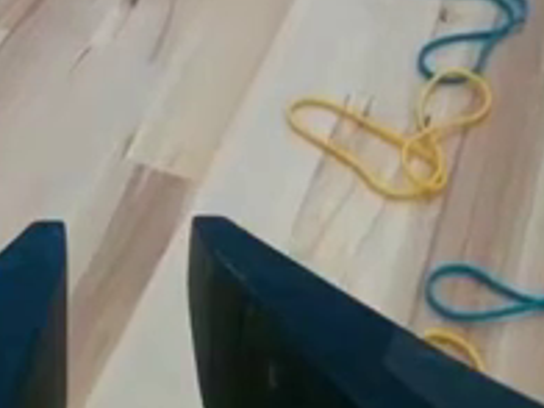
Prompt: From this vantage point, how far off is the spot at pixel (151, 131)? Reply in plain English.
Response: I'd say 42.6 cm.

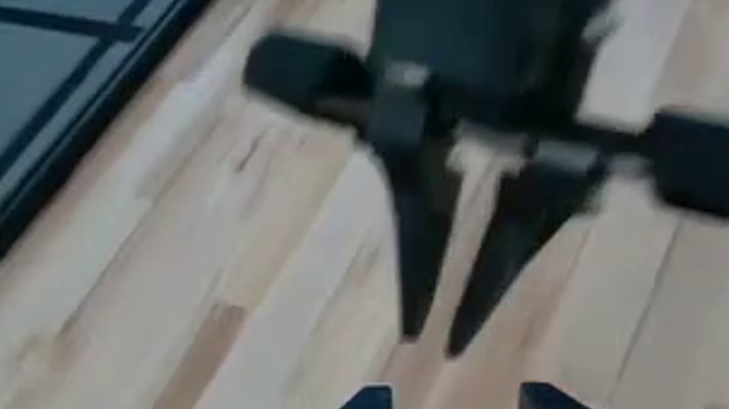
Prompt: From this vantage point, how far off is the spot at pixel (499, 292)? Reply in plain English.
Response: I'd say 27.9 cm.

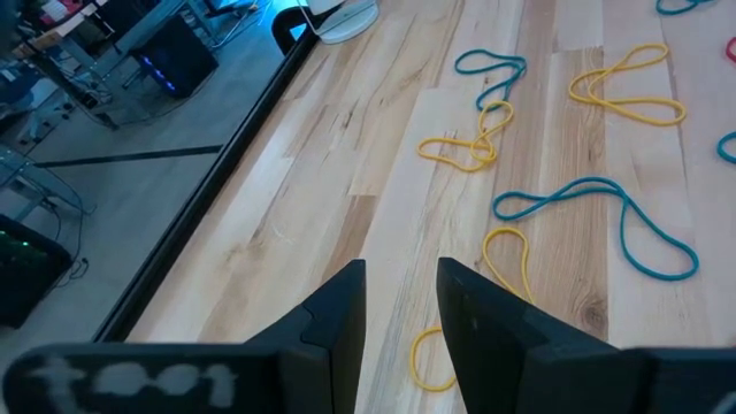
Prompt: From this vantage point, how far off is the spot at pixel (22, 191)? Reply in plain English.
Response: I'd say 249.4 cm.

